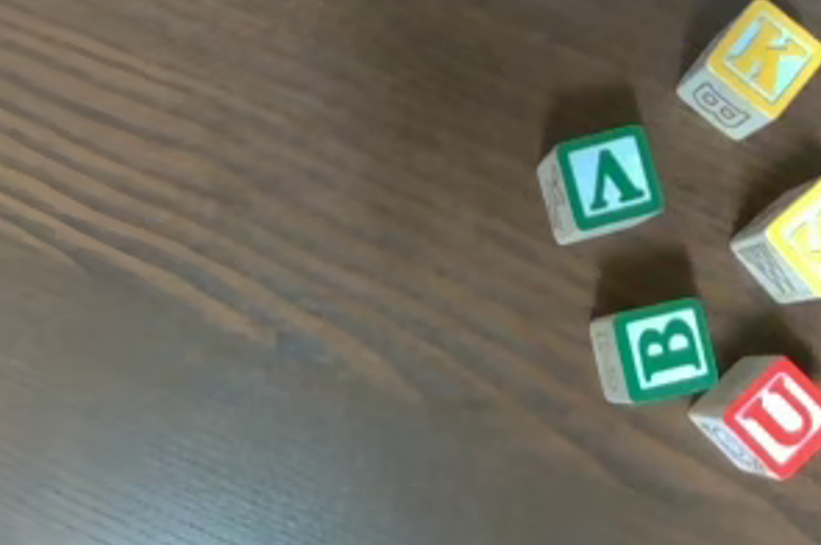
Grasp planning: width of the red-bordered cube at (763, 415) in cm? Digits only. 3.7
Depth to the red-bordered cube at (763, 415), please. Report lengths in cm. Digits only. 29.5
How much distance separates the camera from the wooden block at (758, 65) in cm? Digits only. 29.7
